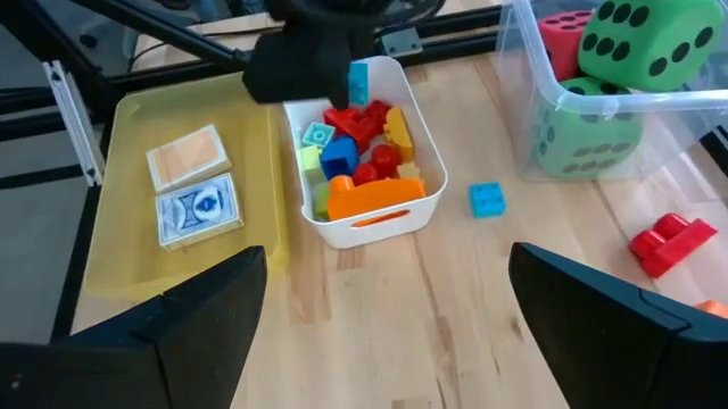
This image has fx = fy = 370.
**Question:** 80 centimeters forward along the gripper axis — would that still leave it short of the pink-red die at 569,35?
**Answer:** no

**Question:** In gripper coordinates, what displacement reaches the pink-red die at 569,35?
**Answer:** right: 20.9 centimeters; up: 8.4 centimeters; forward: 33.1 centimeters

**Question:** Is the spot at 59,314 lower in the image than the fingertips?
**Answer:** yes

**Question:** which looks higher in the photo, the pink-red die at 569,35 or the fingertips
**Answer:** the pink-red die at 569,35

